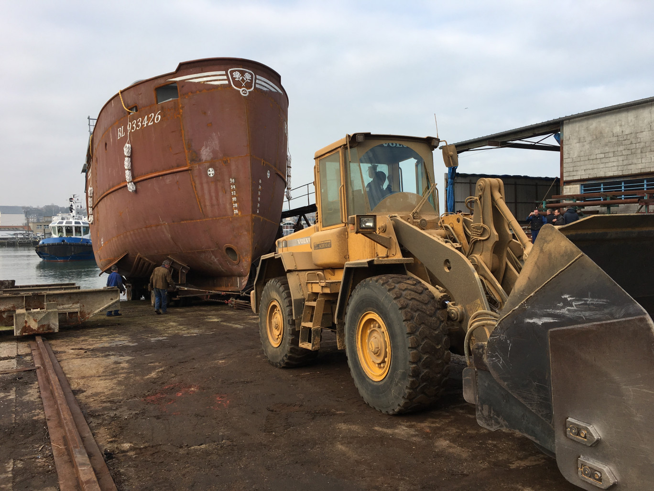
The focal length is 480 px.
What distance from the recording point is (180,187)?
11953 millimetres

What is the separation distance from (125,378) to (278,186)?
27.1ft

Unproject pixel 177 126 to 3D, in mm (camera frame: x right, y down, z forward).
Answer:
(-3634, -2889, 11750)

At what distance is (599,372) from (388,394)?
2092 millimetres

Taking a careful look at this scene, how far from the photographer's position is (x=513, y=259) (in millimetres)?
4512

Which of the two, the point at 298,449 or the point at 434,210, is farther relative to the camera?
the point at 434,210

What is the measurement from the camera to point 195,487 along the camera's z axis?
2.95 m

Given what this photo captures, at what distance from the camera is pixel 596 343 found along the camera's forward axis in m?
2.04

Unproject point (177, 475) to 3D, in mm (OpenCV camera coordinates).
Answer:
(-965, 1486, 3119)

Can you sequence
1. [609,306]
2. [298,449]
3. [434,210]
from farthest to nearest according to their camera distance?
1. [434,210]
2. [298,449]
3. [609,306]

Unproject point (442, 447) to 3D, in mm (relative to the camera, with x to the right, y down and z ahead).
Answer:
(801, 1396, 3338)

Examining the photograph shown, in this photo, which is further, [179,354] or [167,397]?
[179,354]

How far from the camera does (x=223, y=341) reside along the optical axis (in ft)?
26.1

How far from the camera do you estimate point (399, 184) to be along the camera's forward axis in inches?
198

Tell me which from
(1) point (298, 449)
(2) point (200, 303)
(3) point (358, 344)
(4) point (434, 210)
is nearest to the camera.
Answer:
(1) point (298, 449)

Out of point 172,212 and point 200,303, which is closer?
point 172,212

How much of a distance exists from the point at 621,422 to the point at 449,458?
146 centimetres

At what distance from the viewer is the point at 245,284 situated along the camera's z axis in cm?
1227

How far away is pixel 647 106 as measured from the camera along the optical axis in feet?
42.9

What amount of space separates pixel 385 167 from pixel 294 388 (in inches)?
98.0

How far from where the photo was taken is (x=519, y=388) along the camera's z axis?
2410 millimetres

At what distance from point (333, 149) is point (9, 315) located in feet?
23.1

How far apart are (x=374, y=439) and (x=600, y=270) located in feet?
6.99
